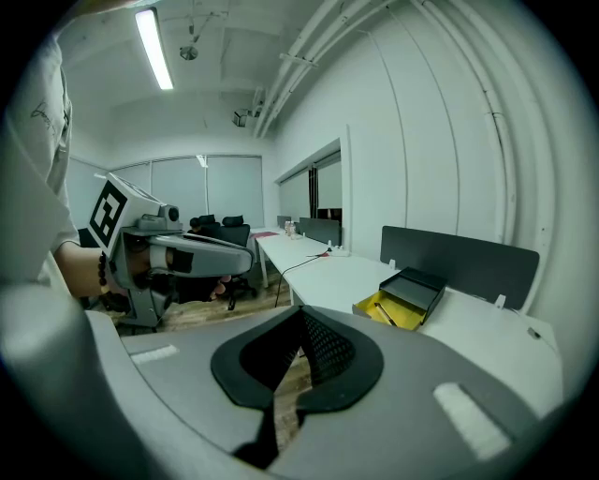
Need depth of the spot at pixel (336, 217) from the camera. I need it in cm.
166.6 cm
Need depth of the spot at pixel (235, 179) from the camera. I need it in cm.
275.2 cm
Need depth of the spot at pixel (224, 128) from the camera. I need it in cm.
241.2 cm
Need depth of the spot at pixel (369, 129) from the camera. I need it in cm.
86.6 cm
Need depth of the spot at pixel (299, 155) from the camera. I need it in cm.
192.9 cm
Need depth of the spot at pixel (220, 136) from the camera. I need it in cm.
241.7 cm
